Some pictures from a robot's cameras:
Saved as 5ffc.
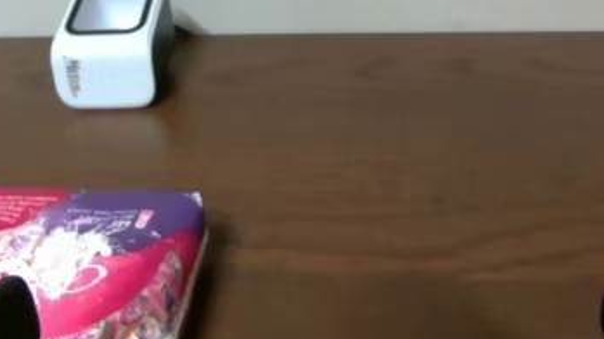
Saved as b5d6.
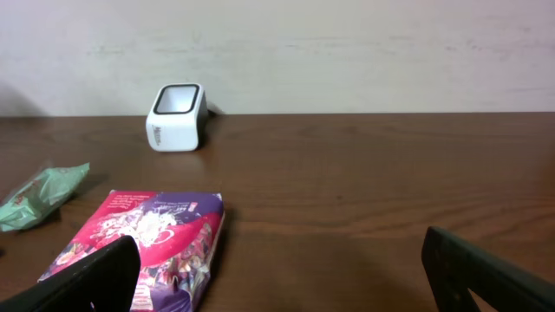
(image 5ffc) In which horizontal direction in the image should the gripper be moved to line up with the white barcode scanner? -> left
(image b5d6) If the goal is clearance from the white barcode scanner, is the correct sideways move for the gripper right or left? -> right
